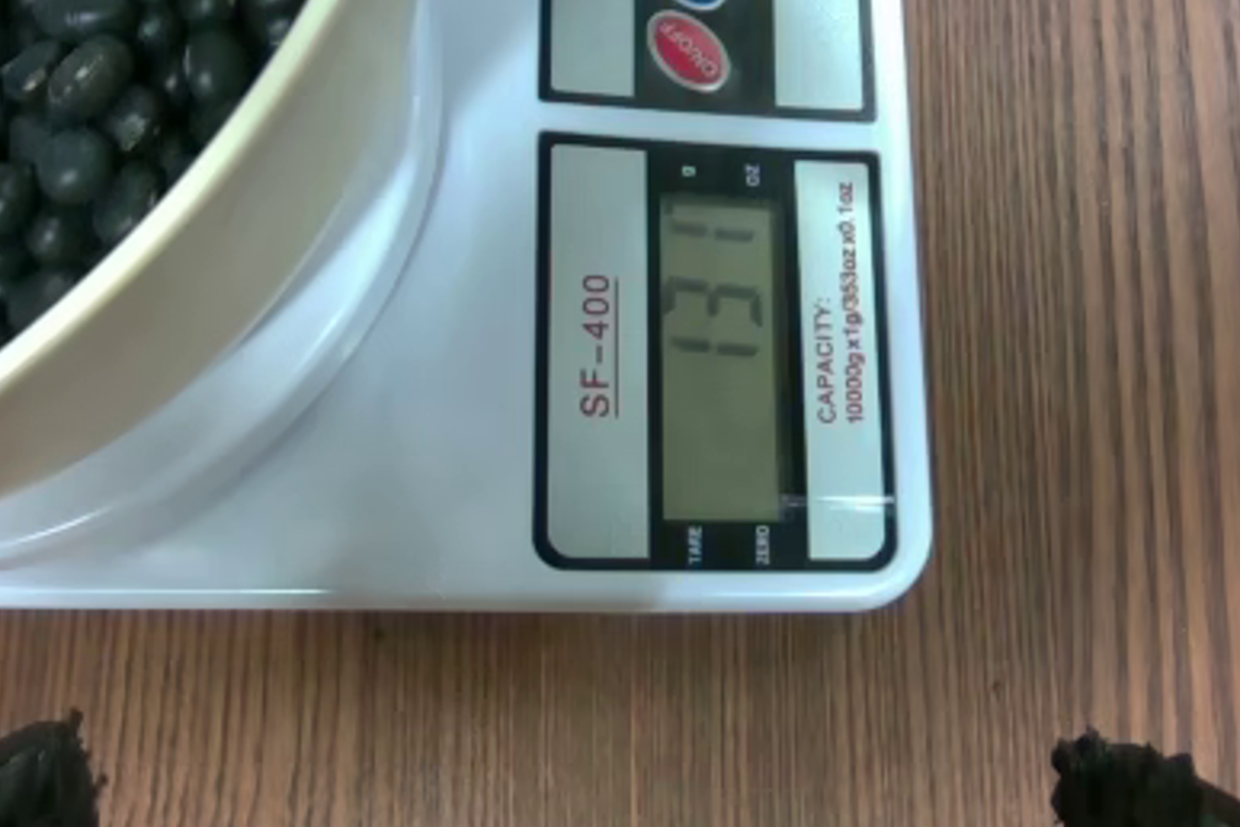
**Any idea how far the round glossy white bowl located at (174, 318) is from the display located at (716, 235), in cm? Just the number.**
9.8

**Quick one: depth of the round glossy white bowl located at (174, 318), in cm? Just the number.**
8.4

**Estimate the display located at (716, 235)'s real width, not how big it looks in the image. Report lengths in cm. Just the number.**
1.8

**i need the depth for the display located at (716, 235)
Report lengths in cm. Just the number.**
16.4

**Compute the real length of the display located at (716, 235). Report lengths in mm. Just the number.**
51

